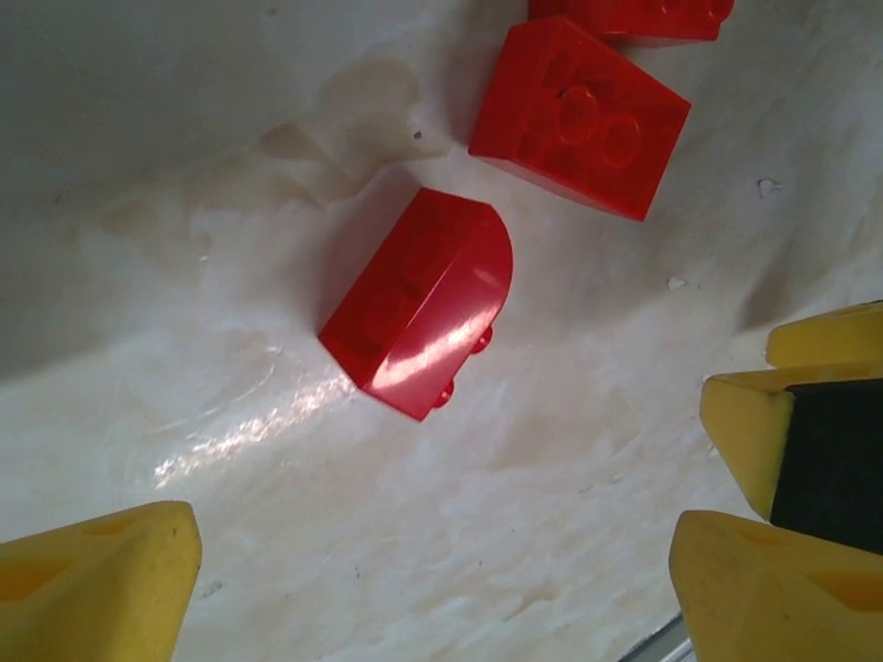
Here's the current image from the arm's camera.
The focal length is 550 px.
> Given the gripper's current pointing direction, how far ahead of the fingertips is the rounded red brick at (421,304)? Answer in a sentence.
For the fingertips to be even with the rounded red brick at (421,304), the arm must advance 35 mm.
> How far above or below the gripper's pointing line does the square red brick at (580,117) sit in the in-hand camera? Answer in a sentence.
Looking through the wrist camera, the vertical separation between the gripper's forward line and the square red brick at (580,117) is 62 mm up.
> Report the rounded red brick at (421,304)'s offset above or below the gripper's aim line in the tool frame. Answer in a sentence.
Viewed through the wrist-mounted camera, the rounded red brick at (421,304) is displaced vertically from the gripper's boresight by 28 mm up.
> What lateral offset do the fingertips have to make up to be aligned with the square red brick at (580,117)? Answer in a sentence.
The lateral offset of the square red brick at (580,117) from the gripper fingertips is 33 mm to the right.
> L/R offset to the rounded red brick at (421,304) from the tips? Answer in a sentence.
In the left-right direction, the rounded red brick at (421,304) is displaced from the claw by 3 mm to the left.
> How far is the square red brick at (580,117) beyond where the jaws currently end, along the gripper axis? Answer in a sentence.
Moving straight along its axis, the tool tip reaches the level of the square red brick at (580,117) after 67 mm.
